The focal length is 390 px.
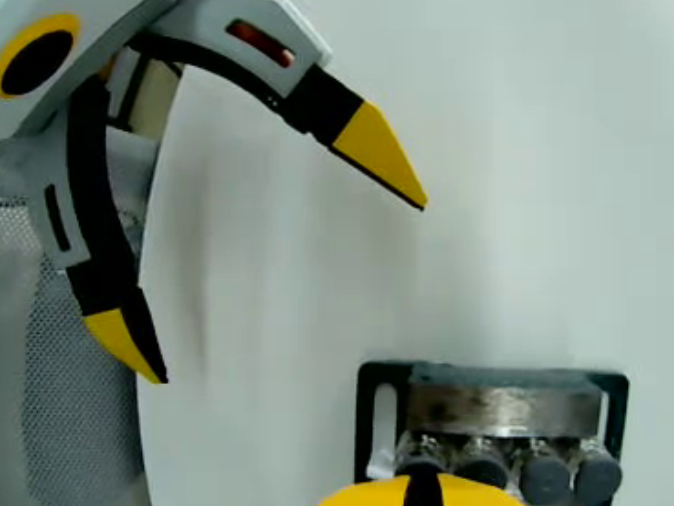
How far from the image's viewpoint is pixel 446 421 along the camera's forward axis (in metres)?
0.135

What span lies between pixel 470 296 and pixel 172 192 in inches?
8.06

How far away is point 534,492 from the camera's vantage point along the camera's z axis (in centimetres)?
10.1

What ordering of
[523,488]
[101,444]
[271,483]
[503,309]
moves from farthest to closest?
[101,444] → [271,483] → [503,309] → [523,488]

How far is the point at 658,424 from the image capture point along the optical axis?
0.137m

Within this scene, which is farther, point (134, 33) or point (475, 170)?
point (475, 170)

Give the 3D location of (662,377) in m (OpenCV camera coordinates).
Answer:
(0.168, 0.063, 0.142)

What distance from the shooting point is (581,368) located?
0.520 ft

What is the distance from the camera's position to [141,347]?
6.06 inches

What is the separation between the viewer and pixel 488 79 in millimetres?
200

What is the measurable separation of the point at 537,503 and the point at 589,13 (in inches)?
11.51

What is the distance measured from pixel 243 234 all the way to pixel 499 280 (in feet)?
0.479

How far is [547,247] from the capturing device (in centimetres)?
17.5

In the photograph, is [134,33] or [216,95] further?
[216,95]

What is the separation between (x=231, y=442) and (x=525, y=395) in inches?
6.69

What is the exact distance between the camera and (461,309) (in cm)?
18.3

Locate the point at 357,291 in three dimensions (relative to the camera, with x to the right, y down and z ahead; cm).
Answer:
(1.0, 2.0, 20.0)
